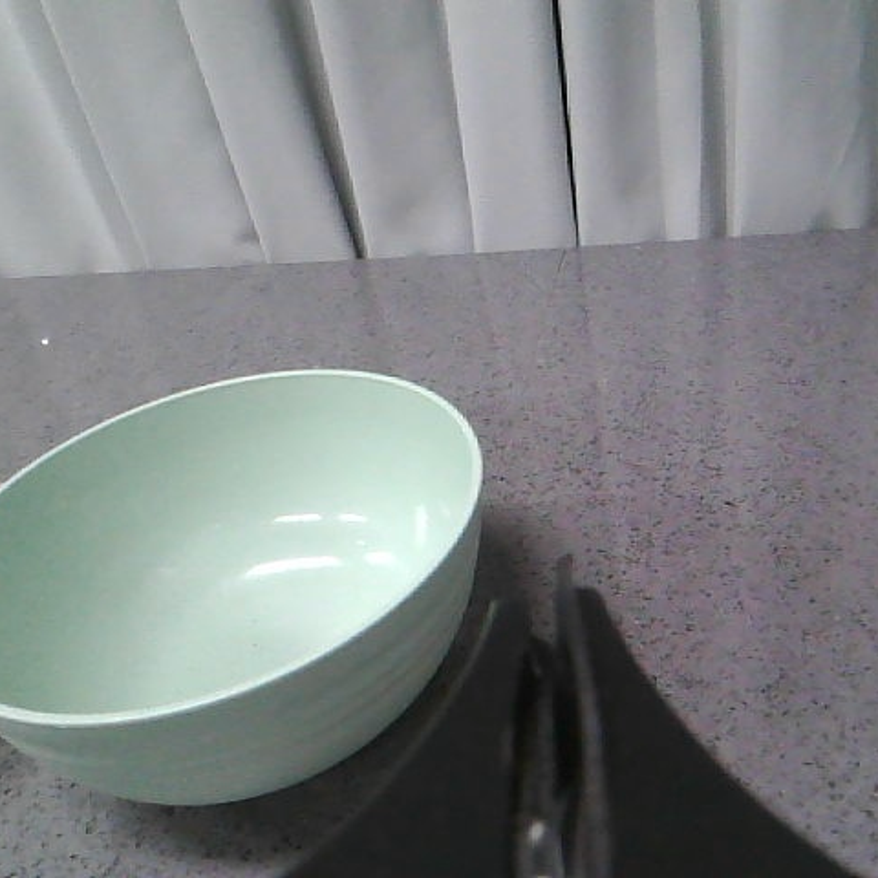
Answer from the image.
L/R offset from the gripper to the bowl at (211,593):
left by 15.1 centimeters
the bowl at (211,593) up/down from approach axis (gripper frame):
down by 14.8 centimeters
